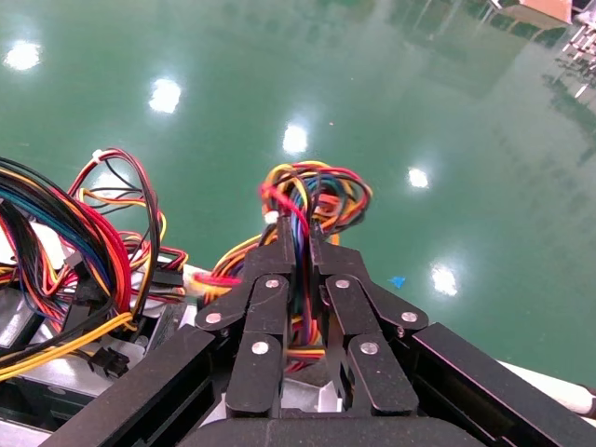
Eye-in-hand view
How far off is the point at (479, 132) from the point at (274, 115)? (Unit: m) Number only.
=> 1.65
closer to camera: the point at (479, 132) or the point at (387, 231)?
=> point at (387, 231)
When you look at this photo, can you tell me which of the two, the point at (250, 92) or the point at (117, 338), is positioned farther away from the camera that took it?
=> point at (250, 92)
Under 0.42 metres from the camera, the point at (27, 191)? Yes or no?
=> yes
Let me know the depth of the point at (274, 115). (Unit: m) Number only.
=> 2.24
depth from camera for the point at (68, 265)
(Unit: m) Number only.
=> 0.21
